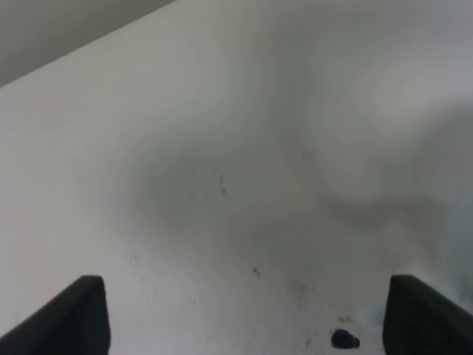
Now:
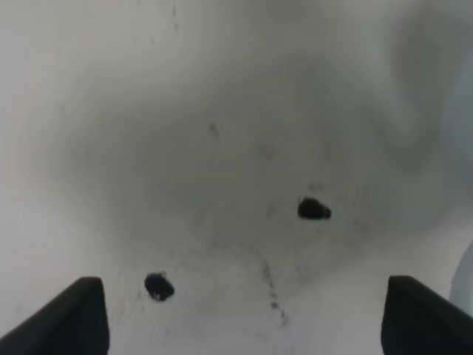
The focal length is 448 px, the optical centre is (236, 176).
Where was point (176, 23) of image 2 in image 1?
[222, 189]
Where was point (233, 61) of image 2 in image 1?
[268, 216]
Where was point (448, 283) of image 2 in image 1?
out of view
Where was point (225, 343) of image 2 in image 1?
out of view
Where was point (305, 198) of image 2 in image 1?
[337, 329]
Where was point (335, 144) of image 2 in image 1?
[356, 282]
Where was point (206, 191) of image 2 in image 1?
[253, 325]
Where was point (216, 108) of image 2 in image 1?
[257, 254]
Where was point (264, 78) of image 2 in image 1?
[293, 229]
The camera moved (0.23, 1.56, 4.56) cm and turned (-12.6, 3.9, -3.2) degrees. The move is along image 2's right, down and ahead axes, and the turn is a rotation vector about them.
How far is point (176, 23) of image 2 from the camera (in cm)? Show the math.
Match in image 1: (222, 189)
Lens distortion: small
Corrected for the turn = (222, 189) rotated by (12.6, -3.9, 3.2) degrees = (193, 88)
Disparity in y = 88 - 23 = 65 px
Pixels from centre = 88 - 176 = -88 px
Depth = (focal length * move down - pixels from centre * move ahead) / disparity = (448 * 1.56 - (-88) * 4.56) / 65 = (698.88 - (-401.28)) / 65 = 1100.16 / 65 = 16.9 cm
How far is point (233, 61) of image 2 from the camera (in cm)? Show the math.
Match in image 1: (268, 216)
Lens distortion: small
Corrected for the turn = (268, 216) rotated by (12.6, -3.9, 3.2) degrees = (238, 118)
Disparity in y = 118 - 61 = 57 px
Pixels from centre = 118 - 176 = -58 px
Depth = (focal length * move down - pixels from centre * move ahead) / disparity = (448 * 1.56 - (-58) * 4.56) / 57 = (698.88 - (-264.48)) / 57 = 963.36 / 57 = 16.9 cm
